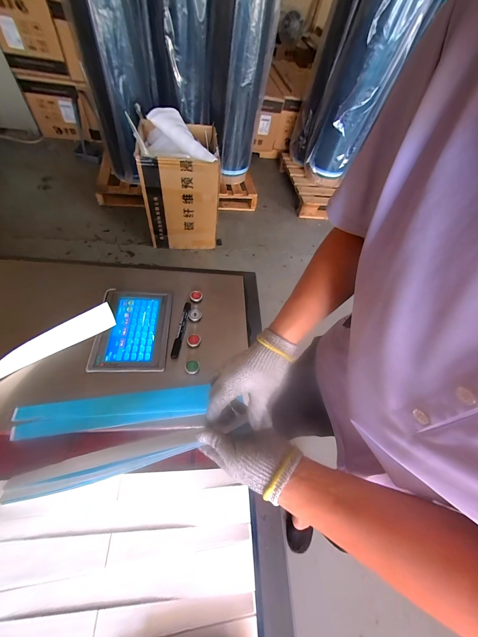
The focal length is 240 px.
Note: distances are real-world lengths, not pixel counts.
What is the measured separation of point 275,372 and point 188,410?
0.742 feet

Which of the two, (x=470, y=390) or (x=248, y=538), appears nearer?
(x=470, y=390)

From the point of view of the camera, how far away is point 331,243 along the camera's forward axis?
332mm

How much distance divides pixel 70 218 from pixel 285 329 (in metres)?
2.111

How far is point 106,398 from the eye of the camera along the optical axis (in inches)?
17.51

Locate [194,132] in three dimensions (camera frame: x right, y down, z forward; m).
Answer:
(-0.280, -1.178, 1.543)

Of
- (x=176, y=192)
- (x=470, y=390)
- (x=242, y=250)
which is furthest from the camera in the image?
(x=242, y=250)

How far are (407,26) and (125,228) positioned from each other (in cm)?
239.9

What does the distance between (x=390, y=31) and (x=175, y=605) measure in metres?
2.805

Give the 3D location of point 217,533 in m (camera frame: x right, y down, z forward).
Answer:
(-0.033, 0.322, 0.366)

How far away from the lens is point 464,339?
0.152m

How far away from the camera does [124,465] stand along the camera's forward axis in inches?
13.49

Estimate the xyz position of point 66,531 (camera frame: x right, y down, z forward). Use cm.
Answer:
(-24.7, 30.5, 35.0)

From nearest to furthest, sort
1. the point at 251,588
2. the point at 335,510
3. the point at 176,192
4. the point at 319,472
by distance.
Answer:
the point at 335,510 < the point at 319,472 < the point at 251,588 < the point at 176,192

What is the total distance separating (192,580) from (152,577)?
5.6 centimetres

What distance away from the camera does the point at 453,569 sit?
7.97 inches

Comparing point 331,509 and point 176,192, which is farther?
point 176,192

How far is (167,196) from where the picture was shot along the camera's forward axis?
1.415 metres

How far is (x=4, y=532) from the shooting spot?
339 millimetres

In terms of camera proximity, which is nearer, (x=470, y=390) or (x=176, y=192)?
(x=470, y=390)

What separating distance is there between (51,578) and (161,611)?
0.505 feet

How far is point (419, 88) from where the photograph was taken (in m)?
0.175

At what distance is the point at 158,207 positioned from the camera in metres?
1.460
